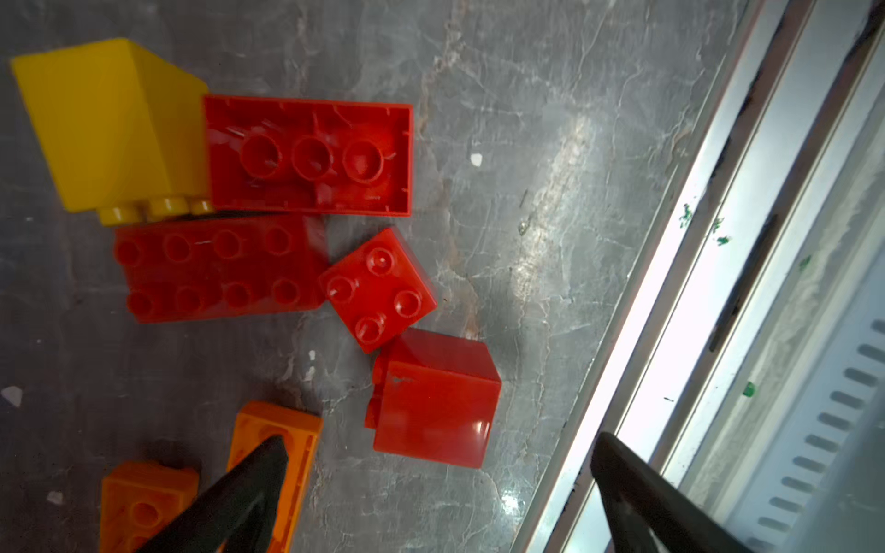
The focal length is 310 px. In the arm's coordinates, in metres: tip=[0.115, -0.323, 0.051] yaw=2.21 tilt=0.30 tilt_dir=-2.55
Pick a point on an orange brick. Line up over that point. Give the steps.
Orange brick: pixel (262, 419)
Spot straight below the gripper: (436, 428)
Gap right in the image ≈ -0.068 m
Gap up in the image ≈ -0.007 m, after correcting for the viewing angle (in raw pixels, the point is above the landing spot)
Image right, in the arm's axes = (cos(yaw), sin(yaw)) = (cos(2.21), sin(2.21)) = (-0.597, 0.803)
Image up, in the arm's axes = (-sin(yaw), cos(yaw)) = (-0.803, -0.597)
Move = gap right · image right + gap up · image up = -0.068 · (-0.597, 0.803) + (-0.007) · (-0.803, -0.597) = (0.046, -0.050) m
Goal = tip + move = (0.115, -0.323) + (0.046, -0.050) = (0.161, -0.373) m
Length of the move = √(0.046² + (-0.050)²) = 0.068 m
Lined up already (within 0.02 m)? 0.068 ≥ 0.02, so no
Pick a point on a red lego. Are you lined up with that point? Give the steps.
Red lego: pixel (311, 156)
Spot straight below the gripper: (436, 428)
Gap right in the image ≈ -0.041 m
Gap up in the image ≈ 0.084 m
Image right, in the arm's axes = (cos(yaw), sin(yaw)) = (cos(2.21), sin(2.21)) = (-0.597, 0.803)
Image up, in the arm's axes = (-sin(yaw), cos(yaw)) = (-0.803, -0.597)
Move = gap right · image right + gap up · image up = -0.041 · (-0.597, 0.803) + 0.084 · (-0.803, -0.597) = (-0.043, -0.083) m
Goal = tip + move = (0.115, -0.323) + (-0.043, -0.083) = (0.072, -0.406) m
Length of the move = √((-0.043)² + (-0.083)²) = 0.093 m
Lined up (within 0.02 m)? 0.093 ≥ 0.02, so no
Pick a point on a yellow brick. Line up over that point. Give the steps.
Yellow brick: pixel (115, 106)
Spot straight below the gripper: (436, 428)
Gap right in the image ≈ -0.089 m
Gap up in the image ≈ 0.093 m
Image right, in the arm's axes = (cos(yaw), sin(yaw)) = (cos(2.21), sin(2.21)) = (-0.597, 0.803)
Image up, in the arm's axes = (-sin(yaw), cos(yaw)) = (-0.803, -0.597)
Move = gap right · image right + gap up · image up = -0.089 · (-0.597, 0.803) + 0.093 · (-0.803, -0.597) = (-0.022, -0.127) m
Goal = tip + move = (0.115, -0.323) + (-0.022, -0.127) = (0.093, -0.450) m
Length of the move = √((-0.022)² + (-0.127)²) = 0.129 m
Lined up already (within 0.02 m)? 0.129 ≥ 0.02, so no
